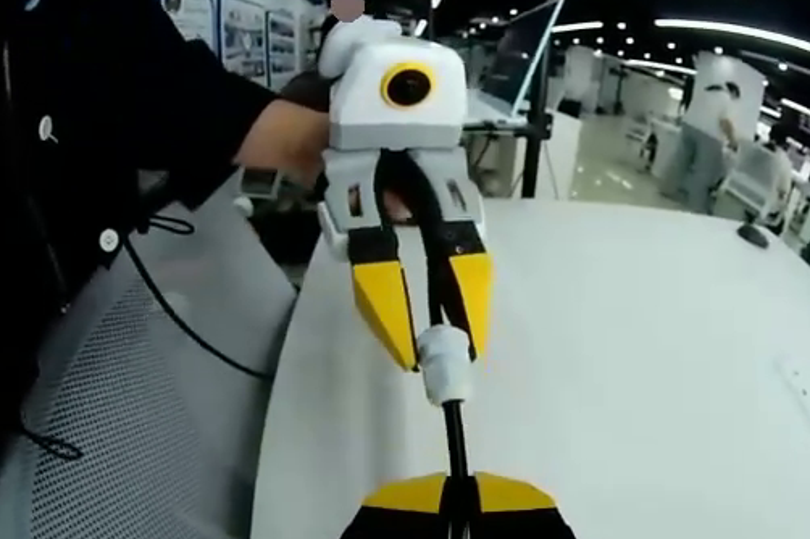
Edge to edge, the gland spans 2 centimetres.
